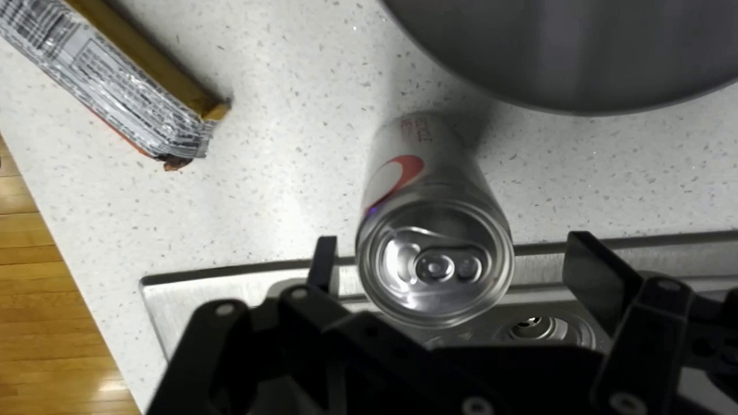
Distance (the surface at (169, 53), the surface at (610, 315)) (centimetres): 23
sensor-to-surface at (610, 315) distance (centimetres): 13
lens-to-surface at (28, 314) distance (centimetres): 143
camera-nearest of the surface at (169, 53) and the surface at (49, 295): surface at (169, 53)
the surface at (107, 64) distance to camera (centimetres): 19
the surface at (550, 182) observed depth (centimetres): 24
